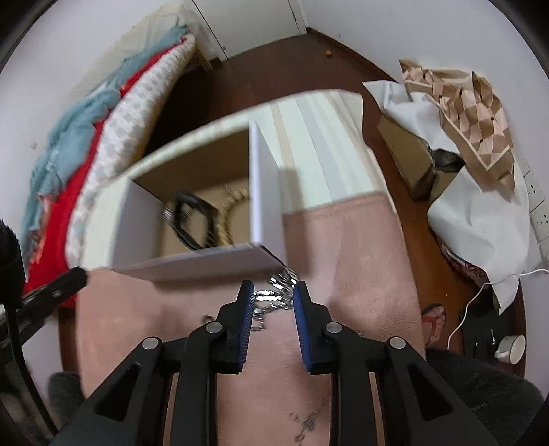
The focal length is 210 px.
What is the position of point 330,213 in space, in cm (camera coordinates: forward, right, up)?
(19.5, 5.4, 1.8)

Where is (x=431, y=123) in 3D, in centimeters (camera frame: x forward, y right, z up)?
(42.8, 46.9, 32.5)

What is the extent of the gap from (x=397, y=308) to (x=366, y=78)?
1275 mm

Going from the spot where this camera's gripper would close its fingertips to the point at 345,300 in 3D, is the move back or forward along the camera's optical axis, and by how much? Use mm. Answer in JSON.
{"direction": "forward", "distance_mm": 34}

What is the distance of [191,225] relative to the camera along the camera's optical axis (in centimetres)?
24.2

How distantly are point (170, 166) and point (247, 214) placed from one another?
10.7 cm

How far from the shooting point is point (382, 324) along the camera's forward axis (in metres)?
0.145

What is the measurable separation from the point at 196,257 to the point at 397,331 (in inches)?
6.69

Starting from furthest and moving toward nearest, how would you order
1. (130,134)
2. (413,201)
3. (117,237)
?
1. (413,201)
2. (130,134)
3. (117,237)

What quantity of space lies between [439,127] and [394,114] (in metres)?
0.153

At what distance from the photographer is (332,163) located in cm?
21.4

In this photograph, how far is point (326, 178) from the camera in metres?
0.210

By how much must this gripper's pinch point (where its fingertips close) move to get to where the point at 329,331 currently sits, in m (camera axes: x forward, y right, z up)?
(-0.056, 0.021, -0.002)

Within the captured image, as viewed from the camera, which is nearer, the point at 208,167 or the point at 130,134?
the point at 208,167

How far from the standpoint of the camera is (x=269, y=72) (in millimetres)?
1165

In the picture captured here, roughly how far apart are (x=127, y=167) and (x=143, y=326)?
490mm

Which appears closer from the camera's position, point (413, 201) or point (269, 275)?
point (269, 275)

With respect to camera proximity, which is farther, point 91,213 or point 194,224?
point 91,213

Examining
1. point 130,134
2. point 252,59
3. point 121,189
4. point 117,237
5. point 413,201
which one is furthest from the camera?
point 252,59

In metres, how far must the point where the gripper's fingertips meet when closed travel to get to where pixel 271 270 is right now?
0.063

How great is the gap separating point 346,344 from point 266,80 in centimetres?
148.7

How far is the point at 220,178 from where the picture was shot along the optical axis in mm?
243

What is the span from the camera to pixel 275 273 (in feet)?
0.624

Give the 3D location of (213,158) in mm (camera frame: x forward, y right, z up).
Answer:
(212, -64, 80)

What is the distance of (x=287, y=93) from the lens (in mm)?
997

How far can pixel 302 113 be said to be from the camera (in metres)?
0.259

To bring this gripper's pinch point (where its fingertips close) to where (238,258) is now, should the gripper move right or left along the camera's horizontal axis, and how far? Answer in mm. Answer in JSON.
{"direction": "left", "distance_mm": 26}
